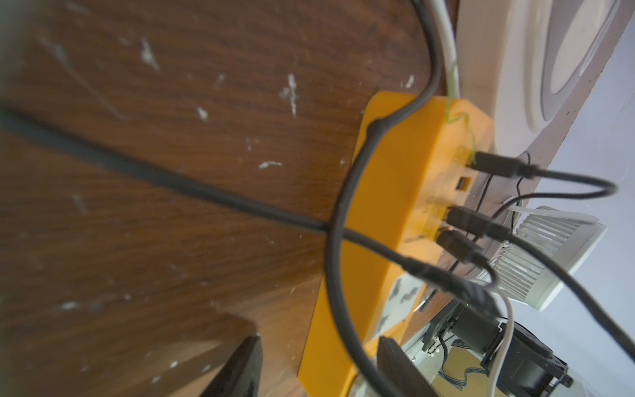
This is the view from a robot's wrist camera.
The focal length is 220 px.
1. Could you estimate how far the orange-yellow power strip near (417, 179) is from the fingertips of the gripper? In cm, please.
7.3 centimeters
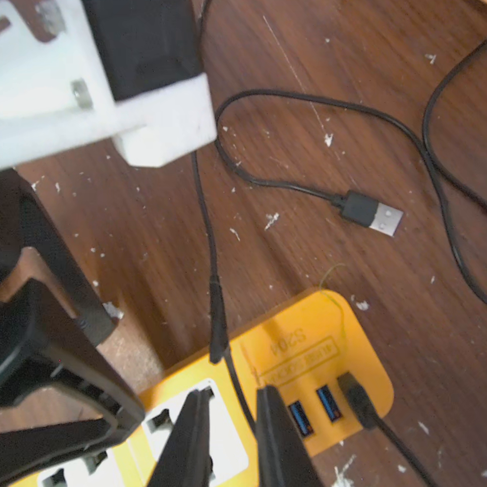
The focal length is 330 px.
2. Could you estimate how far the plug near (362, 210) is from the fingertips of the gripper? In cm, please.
10.8 centimeters
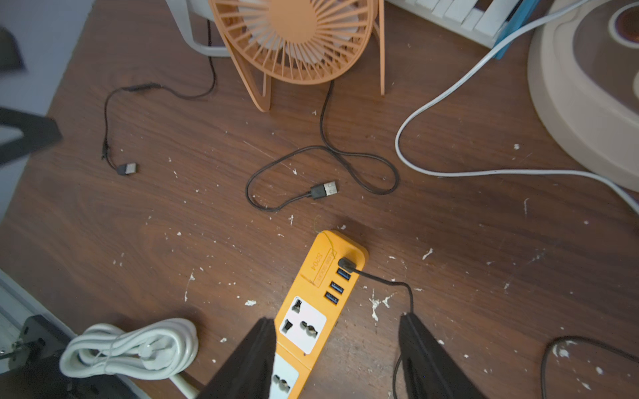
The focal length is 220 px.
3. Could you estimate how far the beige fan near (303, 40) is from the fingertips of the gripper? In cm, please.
20.8 centimeters
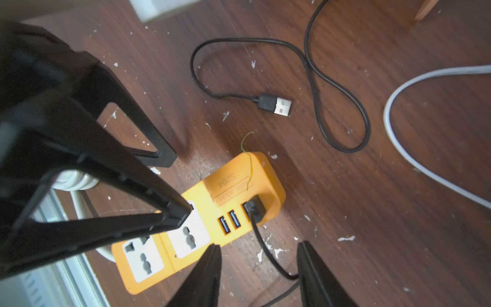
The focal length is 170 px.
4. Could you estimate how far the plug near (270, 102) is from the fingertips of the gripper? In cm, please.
10.5 centimeters
